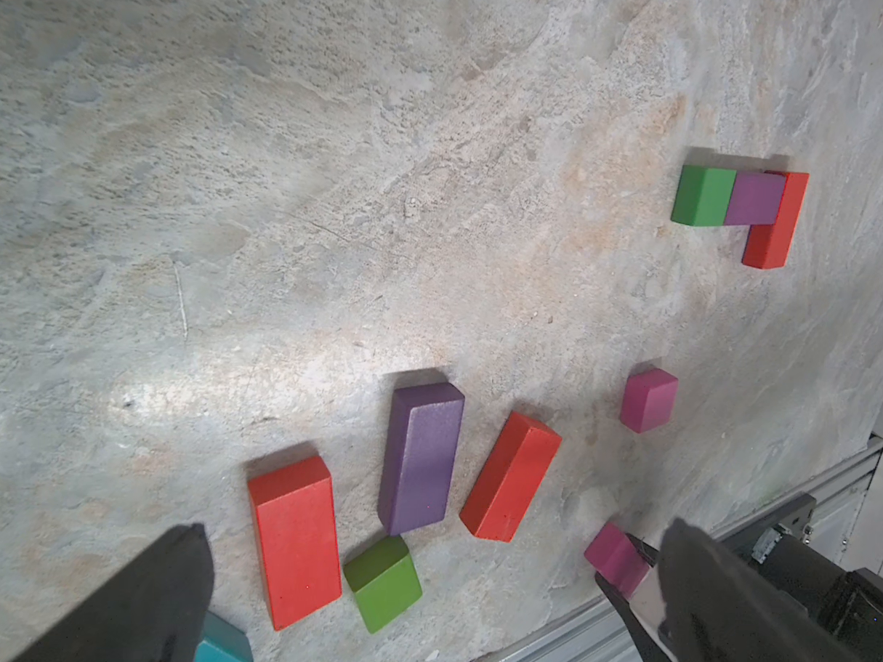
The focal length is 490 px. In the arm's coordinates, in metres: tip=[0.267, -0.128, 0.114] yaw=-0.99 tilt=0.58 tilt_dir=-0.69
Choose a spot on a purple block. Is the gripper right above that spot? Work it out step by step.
Purple block: pixel (424, 417)
Spot straight below the gripper: (289, 340)
Offset right in the image ≈ 0.047 m
Offset up in the image ≈ -0.039 m
Image right, in the arm's axes = (cos(yaw), sin(yaw)) = (cos(-0.99), sin(-0.99)) = (0.549, -0.836)
Image up, in the arm's axes = (-sin(yaw), cos(yaw)) = (0.836, 0.549)
Move = offset right × image right + offset up × image up = 0.047 × (0.549, -0.836) + (-0.039) × (0.836, 0.549) = (-0.007, -0.061) m
Target = tip + move = (0.267, -0.128) + (-0.007, -0.061) = (0.260, -0.189) m
Distance to move = √((-0.007)² + (-0.061)²) = 0.061 m
Lined up (within 0.02 m)? 0.061 ≥ 0.02, so no
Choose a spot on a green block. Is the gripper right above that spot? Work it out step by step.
Green block: pixel (381, 575)
Spot straight below the gripper: (289, 340)
Offset right in the image ≈ 0.027 m
Offset up in the image ≈ -0.107 m
Image right, in the arm's axes = (cos(yaw), sin(yaw)) = (cos(-0.99), sin(-0.99)) = (0.549, -0.836)
Image up, in the arm's axes = (-sin(yaw), cos(yaw)) = (0.836, 0.549)
Move = offset right × image right + offset up × image up = 0.027 × (0.549, -0.836) + (-0.107) × (0.836, 0.549) = (-0.075, -0.081) m
Target = tip + move = (0.267, -0.128) + (-0.075, -0.081) = (0.192, -0.209) m
Distance to move = √((-0.075)² + (-0.081)²) = 0.110 m
Lined up (within 0.02 m)? 0.110 ≥ 0.02, so no
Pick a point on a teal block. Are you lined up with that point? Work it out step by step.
Teal block: pixel (226, 653)
Spot straight below the gripper: (289, 340)
Offset right in the image ≈ -0.037 m
Offset up in the image ≈ -0.107 m
Image right, in the arm's axes = (cos(yaw), sin(yaw)) = (cos(-0.99), sin(-0.99)) = (0.549, -0.836)
Image up, in the arm's axes = (-sin(yaw), cos(yaw)) = (0.836, 0.549)
Move = offset right × image right + offset up × image up = -0.037 × (0.549, -0.836) + (-0.107) × (0.836, 0.549) = (-0.110, -0.028) m
Target = tip + move = (0.267, -0.128) + (-0.110, -0.028) = (0.157, -0.156) m
Distance to move = √((-0.110)² + (-0.028)²) = 0.114 m
Lined up (within 0.02 m)? 0.114 ≥ 0.02, so no
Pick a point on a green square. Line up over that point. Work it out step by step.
Green square: pixel (706, 184)
Spot straight below the gripper: (289, 340)
Offset right in the image ≈ 0.220 m
Offset up in the image ≈ 0.038 m
Image right, in the arm's axes = (cos(yaw), sin(yaw)) = (cos(-0.99), sin(-0.99)) = (0.549, -0.836)
Image up, in the arm's axes = (-sin(yaw), cos(yaw)) = (0.836, 0.549)
Move = offset right × image right + offset up × image up = 0.220 × (0.549, -0.836) + 0.038 × (0.836, 0.549) = (0.153, -0.163) m
Target = tip + move = (0.267, -0.128) + (0.153, -0.163) = (0.420, -0.291) m
Distance to move = √(0.153² + (-0.163)²) = 0.224 m
Already lined up (within 0.02 m)? 0.224 ≥ 0.02, so no
